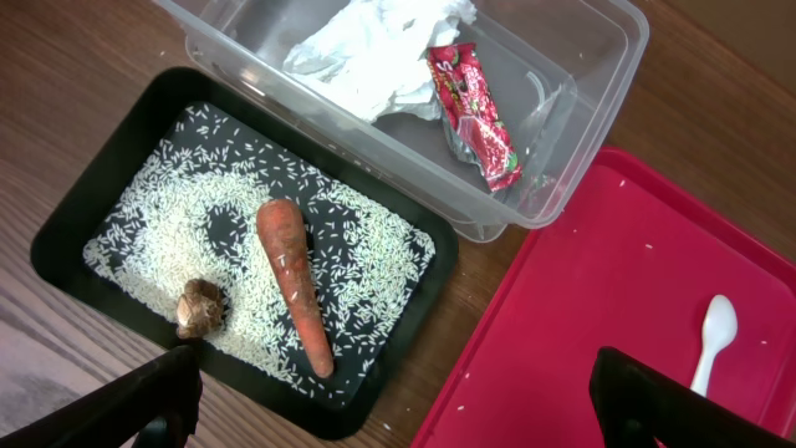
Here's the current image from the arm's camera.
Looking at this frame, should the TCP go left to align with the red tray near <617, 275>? No.
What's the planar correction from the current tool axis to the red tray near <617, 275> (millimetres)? Aligning the claw with the red tray near <617, 275> in the tool frame takes 203 mm to the right and 133 mm down.
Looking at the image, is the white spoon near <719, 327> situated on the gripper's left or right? Right, I think.
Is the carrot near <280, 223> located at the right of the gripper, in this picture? No.
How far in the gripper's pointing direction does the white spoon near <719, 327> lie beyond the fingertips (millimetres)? 221 mm more.
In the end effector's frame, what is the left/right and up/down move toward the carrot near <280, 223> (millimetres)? The alignment correction needed for the carrot near <280, 223> in the tool frame is 89 mm to the left and 61 mm down.
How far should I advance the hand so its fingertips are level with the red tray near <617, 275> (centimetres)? 24.3 cm along the approach axis.
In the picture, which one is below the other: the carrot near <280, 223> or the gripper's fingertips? In the picture, the gripper's fingertips are below the carrot near <280, 223>.
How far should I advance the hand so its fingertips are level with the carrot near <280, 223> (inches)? About 8.0 in along the axis.
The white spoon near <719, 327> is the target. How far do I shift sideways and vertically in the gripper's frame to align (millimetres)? It's 298 mm to the right and 177 mm down in the gripper's frame.
